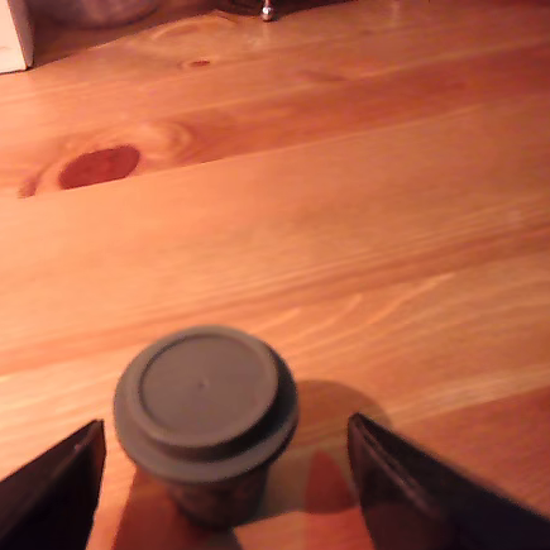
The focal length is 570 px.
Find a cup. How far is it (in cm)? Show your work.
Location: (204, 405)
Edge pixels: (167, 488), (241, 333)
Apparent size = √((241 - 167)² + (488 - 333)²) = 172 px
Physical size ≈ 3.3 cm
Distance = focal length × physical size / apparent size = 570 × 3.3 / 172 = 10.9 cm
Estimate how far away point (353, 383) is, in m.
0.158
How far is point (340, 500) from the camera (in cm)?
13.5
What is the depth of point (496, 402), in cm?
15.0
